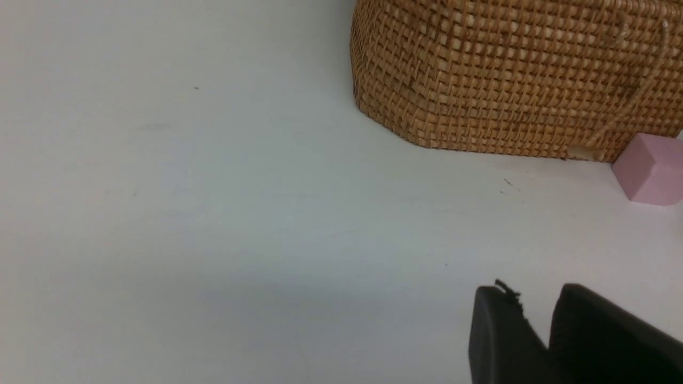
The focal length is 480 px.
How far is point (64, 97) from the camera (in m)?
0.305
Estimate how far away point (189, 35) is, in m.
0.382
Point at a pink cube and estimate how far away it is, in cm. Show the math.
Pixel: (648, 166)
Endpoints: (647, 134), (647, 202)
Size in the image = 202 - 134 = 68 px
Physical size ≈ 4.7 cm
Distance from the camera = focal length * physical size / size in the image = 480 * 4.7 / 68 = 33.2 cm
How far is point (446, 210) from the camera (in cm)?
29.6
